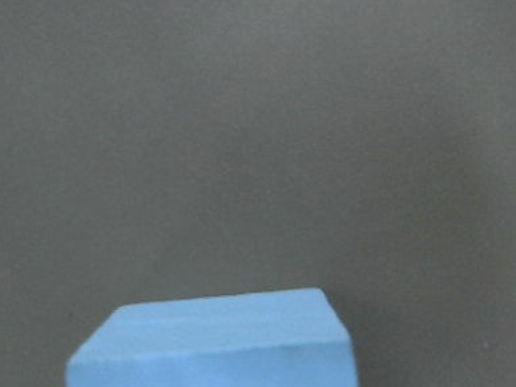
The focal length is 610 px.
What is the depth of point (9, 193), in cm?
19.2
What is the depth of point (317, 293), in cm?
16.8
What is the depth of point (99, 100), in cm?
19.1
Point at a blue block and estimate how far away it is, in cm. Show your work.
Position in the image: (254, 367)
Opposite edges: (68, 365), (354, 365)
Size in the image = 354 − 68 = 286 px
Physical size ≈ 5.7 cm
Depth = focal length × physical size ÷ size in the image = 610 × 5.7 ÷ 286 = 12.2 cm
